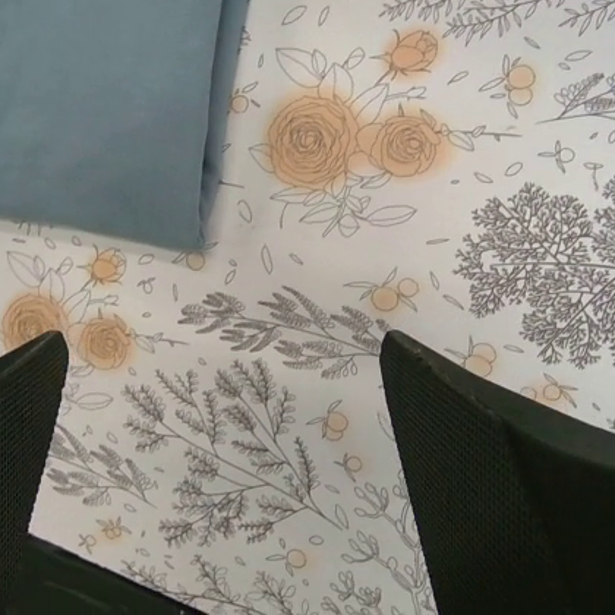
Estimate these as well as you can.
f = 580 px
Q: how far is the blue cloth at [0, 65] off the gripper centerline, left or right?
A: 0.106 meters left
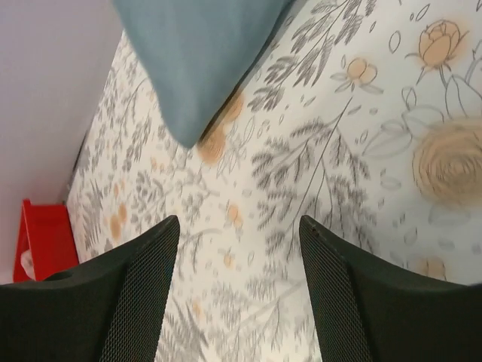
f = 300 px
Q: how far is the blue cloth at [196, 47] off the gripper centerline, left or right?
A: 0.033 meters left
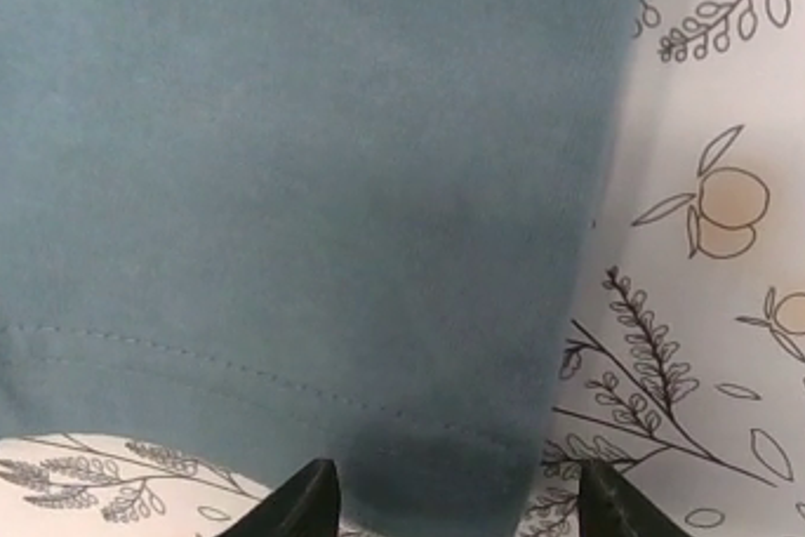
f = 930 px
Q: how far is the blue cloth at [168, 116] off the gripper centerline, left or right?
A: 0.041 meters left
